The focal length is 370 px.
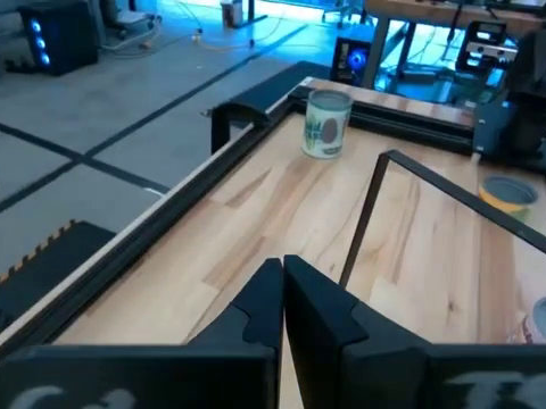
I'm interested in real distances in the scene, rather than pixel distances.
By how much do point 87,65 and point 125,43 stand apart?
525mm

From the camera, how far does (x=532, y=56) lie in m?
0.380

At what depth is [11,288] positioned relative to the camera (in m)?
1.224

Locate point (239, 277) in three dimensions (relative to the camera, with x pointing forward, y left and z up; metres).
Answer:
(0.373, 0.035, -0.075)

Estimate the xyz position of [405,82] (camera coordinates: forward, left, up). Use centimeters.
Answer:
(270.7, -93.9, 87.4)

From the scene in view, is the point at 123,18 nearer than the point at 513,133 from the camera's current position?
No

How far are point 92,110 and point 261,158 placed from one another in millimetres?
2263

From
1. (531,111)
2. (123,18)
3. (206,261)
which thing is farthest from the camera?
(123,18)

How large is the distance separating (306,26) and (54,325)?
4.518 metres

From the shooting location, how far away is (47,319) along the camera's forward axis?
11.91 inches

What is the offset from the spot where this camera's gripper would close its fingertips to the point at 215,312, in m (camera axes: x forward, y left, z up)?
(0.228, 0.056, -0.081)

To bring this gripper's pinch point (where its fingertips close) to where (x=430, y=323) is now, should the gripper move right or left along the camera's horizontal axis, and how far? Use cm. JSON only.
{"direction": "right", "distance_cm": 14.4}

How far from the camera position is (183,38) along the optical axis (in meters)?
3.745

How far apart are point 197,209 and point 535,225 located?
42.1 cm

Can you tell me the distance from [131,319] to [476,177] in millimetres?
505

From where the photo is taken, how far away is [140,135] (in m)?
2.183

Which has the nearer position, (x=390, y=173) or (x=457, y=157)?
(x=390, y=173)

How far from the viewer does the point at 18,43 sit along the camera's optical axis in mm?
2935

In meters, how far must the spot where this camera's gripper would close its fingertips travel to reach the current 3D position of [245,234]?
0.315

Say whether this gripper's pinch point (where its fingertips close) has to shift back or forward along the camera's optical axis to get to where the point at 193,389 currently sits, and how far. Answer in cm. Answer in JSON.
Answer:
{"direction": "back", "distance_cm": 7.4}

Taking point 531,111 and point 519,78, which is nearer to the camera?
point 519,78

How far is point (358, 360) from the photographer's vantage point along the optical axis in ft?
0.178

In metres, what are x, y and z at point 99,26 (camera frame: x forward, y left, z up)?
(3.145, 1.539, 1.577)

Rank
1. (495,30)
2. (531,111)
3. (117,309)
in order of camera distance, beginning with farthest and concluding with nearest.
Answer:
1. (531,111)
2. (495,30)
3. (117,309)

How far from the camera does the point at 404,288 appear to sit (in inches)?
15.07

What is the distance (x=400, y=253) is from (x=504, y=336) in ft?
0.393

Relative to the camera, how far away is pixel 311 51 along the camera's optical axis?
11.593ft
